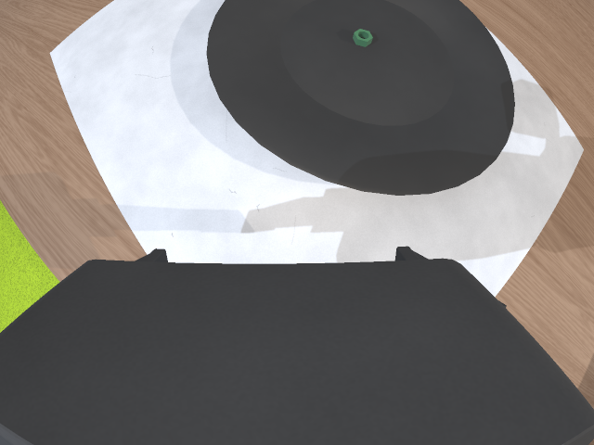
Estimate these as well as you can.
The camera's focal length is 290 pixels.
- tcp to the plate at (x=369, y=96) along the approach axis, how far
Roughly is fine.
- About 8 centimetres along the axis.
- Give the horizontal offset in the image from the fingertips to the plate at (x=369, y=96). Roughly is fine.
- Should be 6 centimetres right.
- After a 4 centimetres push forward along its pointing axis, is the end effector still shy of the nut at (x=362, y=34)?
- yes
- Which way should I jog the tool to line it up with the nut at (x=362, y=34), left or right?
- Going by the photo, right.
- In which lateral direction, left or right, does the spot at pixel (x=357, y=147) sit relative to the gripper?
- Going by the photo, right.
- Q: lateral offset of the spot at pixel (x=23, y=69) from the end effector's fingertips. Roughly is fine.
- For the spot at pixel (x=23, y=69): 30 centimetres left.
